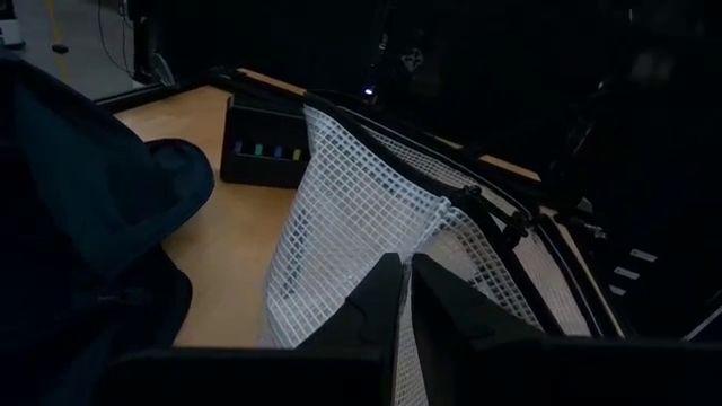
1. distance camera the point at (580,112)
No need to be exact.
Depth: 65 centimetres.
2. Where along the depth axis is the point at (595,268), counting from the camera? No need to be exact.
54 centimetres or so.
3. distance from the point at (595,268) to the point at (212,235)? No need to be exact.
roughly 53 centimetres
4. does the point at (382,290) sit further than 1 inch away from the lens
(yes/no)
Yes
